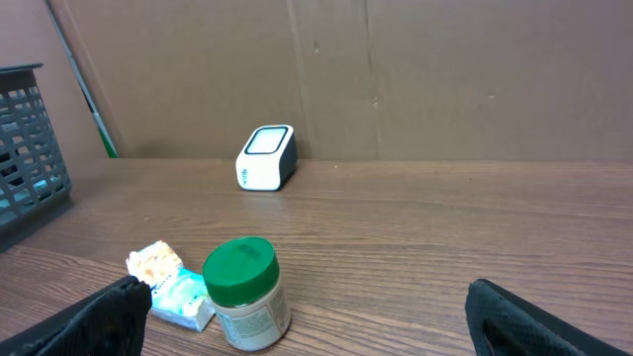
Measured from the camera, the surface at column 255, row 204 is 55.6 cm away.
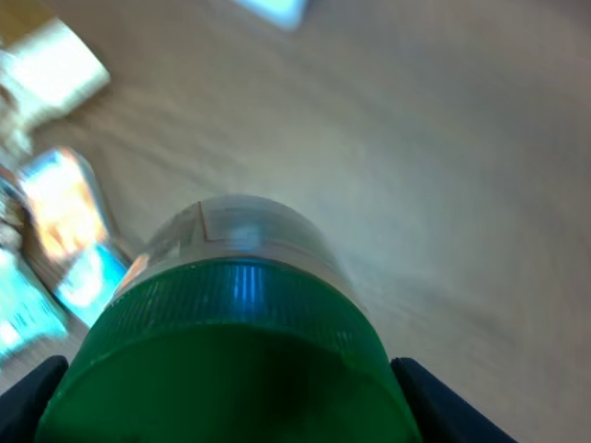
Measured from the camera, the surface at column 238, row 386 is 6.6 cm away.
